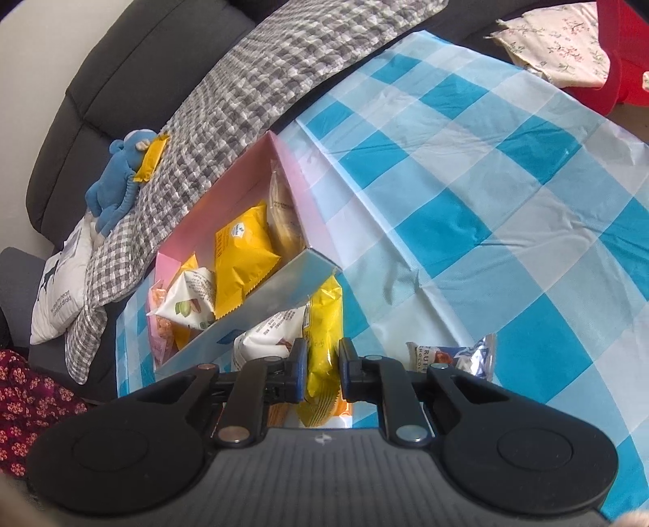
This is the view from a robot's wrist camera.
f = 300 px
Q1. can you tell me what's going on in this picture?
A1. a black gripper is reaching over a table with a checkered cloth, where there's an open box of wrapped snacks and a few loose packs, with a dark sofa behind.

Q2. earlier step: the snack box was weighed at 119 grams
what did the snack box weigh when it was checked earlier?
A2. 119 grams

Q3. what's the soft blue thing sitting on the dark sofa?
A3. it's a blue stuffed toy.

Q4. Depth reading at the yellow pack at [323, 324]? Use centimetres. A rough figure will do.
A4. Along the camera's viewing axis, the yellow pack at [323, 324] is 14 cm out.

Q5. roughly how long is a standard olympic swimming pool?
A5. it's about 50 metres long.

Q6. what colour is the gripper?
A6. black and dark grey

